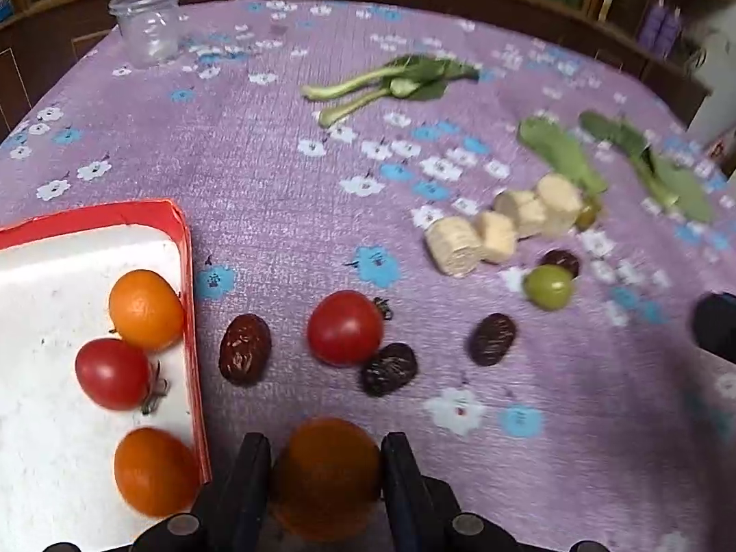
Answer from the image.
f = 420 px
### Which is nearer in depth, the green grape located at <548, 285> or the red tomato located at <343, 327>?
red tomato

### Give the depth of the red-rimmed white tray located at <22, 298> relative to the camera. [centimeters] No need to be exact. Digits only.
19

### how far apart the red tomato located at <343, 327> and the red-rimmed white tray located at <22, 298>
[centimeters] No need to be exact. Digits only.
17

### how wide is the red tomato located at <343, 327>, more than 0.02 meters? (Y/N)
Y

